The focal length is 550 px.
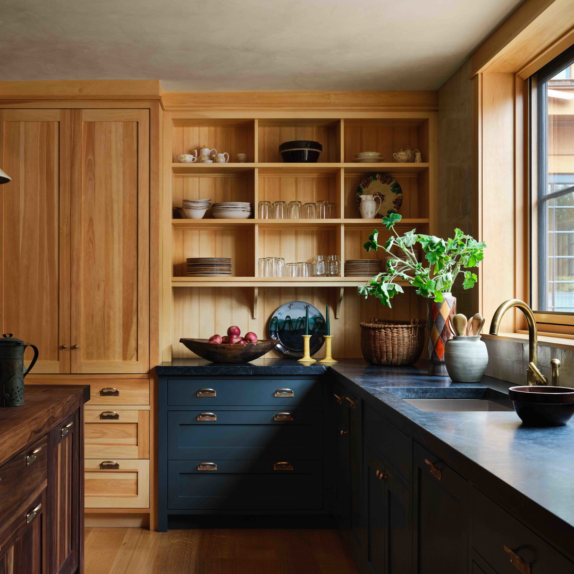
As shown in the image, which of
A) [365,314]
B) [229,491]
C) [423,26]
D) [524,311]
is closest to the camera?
[524,311]

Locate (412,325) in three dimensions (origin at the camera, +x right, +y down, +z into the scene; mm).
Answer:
(727, 220, 3201)

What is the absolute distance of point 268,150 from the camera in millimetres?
3666

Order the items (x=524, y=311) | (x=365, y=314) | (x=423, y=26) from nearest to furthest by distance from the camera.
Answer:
(x=524, y=311) < (x=423, y=26) < (x=365, y=314)

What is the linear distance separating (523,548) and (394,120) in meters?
2.92

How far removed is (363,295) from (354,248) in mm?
333

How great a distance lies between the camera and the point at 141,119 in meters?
3.24

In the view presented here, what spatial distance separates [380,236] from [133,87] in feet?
5.83

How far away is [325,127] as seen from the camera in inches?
144

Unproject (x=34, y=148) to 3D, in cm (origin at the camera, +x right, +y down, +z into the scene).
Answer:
(-147, -81, 321)

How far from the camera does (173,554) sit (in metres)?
2.84

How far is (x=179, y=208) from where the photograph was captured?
3525 millimetres

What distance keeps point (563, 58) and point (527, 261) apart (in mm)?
944

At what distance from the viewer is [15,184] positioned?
3207mm

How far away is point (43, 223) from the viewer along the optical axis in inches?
126

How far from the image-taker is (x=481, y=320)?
2.49 metres

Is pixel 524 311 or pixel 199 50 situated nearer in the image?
pixel 524 311

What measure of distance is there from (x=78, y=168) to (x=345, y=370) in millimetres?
1917

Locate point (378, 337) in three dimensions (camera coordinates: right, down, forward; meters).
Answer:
(0.53, 0.29, 3.18)

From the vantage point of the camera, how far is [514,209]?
279cm

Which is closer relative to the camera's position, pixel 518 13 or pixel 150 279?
pixel 518 13

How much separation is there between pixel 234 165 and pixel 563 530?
285 centimetres
